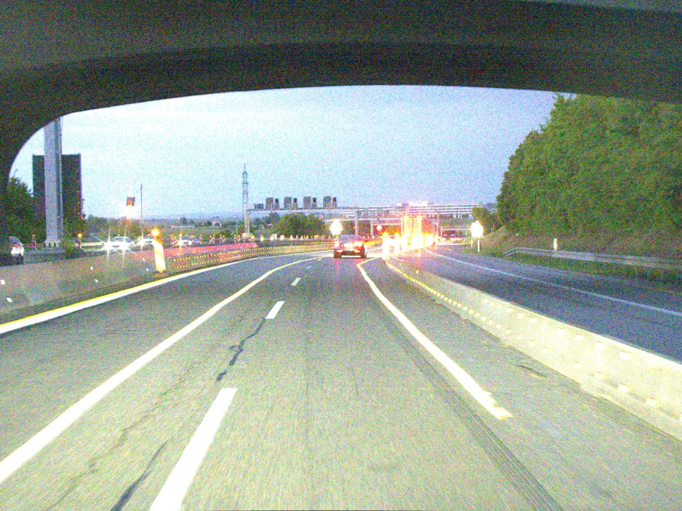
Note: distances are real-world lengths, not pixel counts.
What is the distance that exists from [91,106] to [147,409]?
95.5 feet

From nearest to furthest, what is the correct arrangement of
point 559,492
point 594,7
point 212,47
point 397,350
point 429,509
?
point 429,509 < point 559,492 < point 397,350 < point 212,47 < point 594,7

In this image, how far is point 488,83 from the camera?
1845 inches

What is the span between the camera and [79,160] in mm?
55173

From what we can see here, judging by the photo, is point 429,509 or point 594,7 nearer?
point 429,509

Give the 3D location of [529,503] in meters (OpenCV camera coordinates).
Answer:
(1.05, 1.38, 8.18)

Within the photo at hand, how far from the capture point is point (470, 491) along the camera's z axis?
8.52 m

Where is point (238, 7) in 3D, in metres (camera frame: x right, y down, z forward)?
(-2.40, -5.77, 34.09)

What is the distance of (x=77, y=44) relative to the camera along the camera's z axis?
3229cm

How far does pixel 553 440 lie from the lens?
10624mm

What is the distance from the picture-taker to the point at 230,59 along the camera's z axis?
41.5 meters

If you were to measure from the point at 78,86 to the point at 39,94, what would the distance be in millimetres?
1101

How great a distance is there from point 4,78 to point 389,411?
22267mm

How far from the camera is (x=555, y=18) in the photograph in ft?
124

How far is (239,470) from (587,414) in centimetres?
398

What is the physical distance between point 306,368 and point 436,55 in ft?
97.3

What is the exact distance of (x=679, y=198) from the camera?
66.8 metres

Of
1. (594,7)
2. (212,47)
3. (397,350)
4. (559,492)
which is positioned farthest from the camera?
(594,7)

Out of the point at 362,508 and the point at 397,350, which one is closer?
the point at 362,508

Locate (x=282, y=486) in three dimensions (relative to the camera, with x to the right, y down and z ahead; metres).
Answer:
(-0.35, 1.36, 8.64)

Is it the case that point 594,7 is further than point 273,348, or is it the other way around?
point 594,7

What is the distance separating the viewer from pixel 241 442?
10.4 m

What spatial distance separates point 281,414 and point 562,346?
5.31 meters
